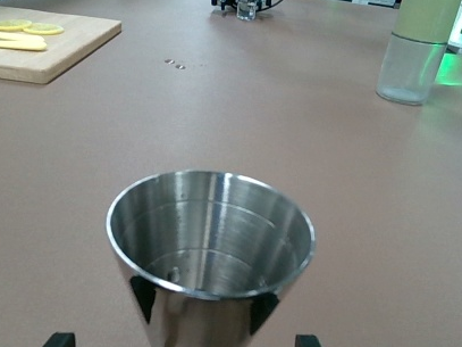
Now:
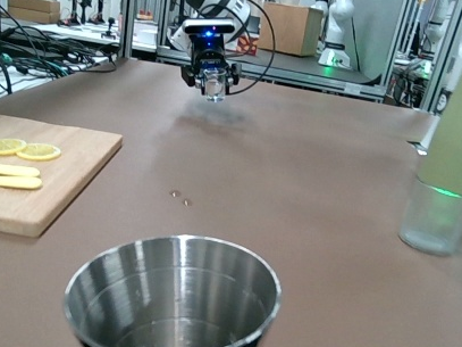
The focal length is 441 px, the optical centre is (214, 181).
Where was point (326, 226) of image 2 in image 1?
[308, 85]
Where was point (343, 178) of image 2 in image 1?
[333, 56]
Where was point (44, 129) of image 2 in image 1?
[48, 16]
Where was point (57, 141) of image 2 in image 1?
[60, 23]
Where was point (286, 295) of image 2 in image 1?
[263, 122]
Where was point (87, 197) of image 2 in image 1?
[89, 62]
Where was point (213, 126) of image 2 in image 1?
[211, 20]
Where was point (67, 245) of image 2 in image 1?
[72, 89]
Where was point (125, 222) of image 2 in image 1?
[123, 77]
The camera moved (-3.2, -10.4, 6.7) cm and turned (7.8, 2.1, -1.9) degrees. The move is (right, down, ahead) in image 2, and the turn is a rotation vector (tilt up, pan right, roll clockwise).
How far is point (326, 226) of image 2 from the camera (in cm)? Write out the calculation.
Same point in image 1: (308, 85)
Lens distortion: small
With the camera's turn undone = (308, 85) rotated by (-7.8, -2.1, 1.9) degrees = (292, 150)
Disparity in y = 150 - 226 = -76 px
Pixels from centre = 150 - 181 = -31 px
Depth = (focal length × move down - pixels from centre × move ahead) / disparity = (441 × (-10.4) - (-31) × 6.7) / (-76) = (-4586.4 - (-207.7)) / (-76) = -4378.7 / (-76) = 57.6 cm
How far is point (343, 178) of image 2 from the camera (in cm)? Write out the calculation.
Same point in image 1: (333, 56)
Lens distortion: small
With the camera's turn undone = (333, 56) rotated by (-7.8, -2.1, 1.9) degrees = (316, 123)
Disparity in y = 123 - 178 = -55 px
Pixels from centre = 123 - 181 = -58 px
Depth = (focal length × move down - pixels from centre × move ahead) / disparity = (441 × (-10.4) - (-58) × 6.7) / (-55) = (-4586.4 - (-388.6)) / (-55) = -4197.8 / (-55) = 76.3 cm
